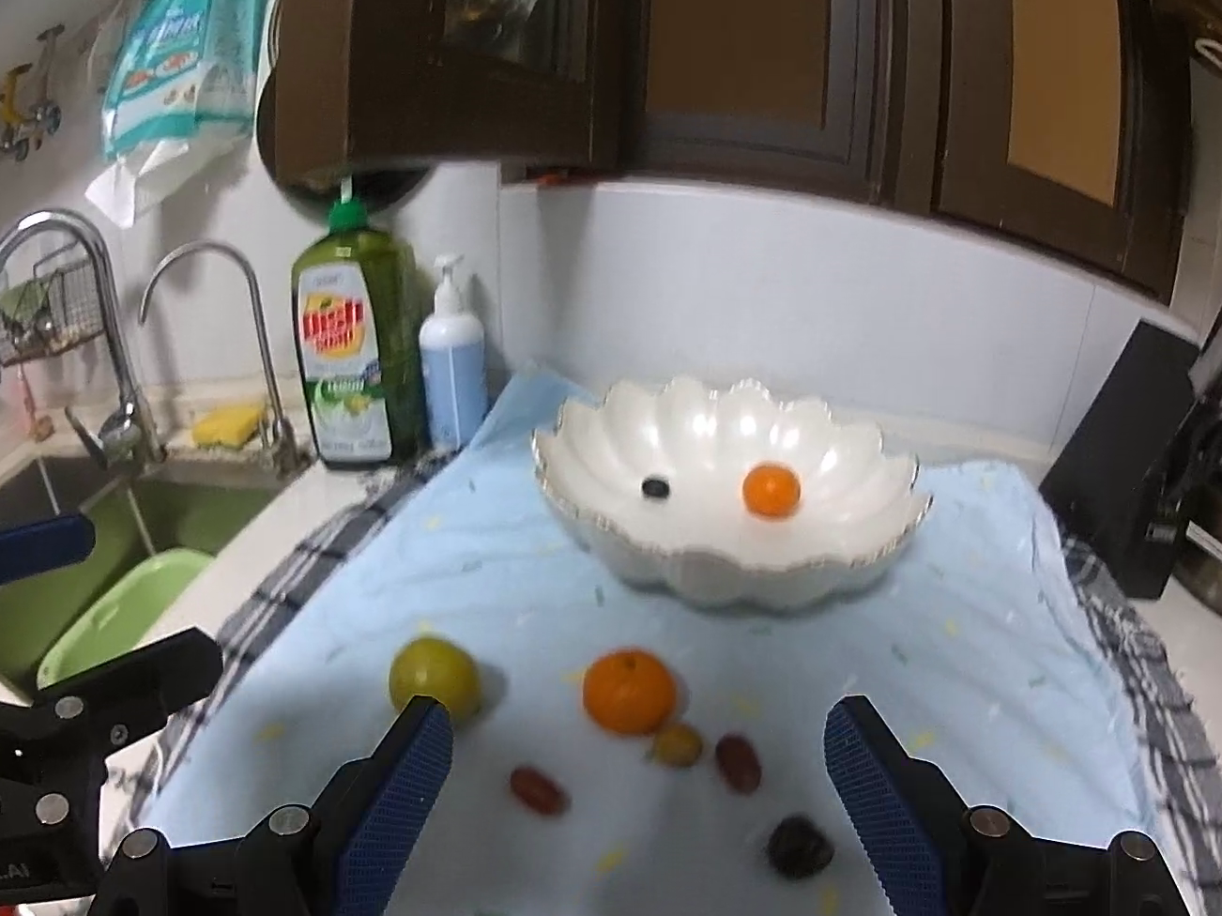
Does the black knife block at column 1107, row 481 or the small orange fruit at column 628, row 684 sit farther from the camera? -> The black knife block.
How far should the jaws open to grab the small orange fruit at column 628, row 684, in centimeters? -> 4.6 cm.
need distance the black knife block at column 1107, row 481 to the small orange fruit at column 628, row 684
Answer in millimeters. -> 458 mm.
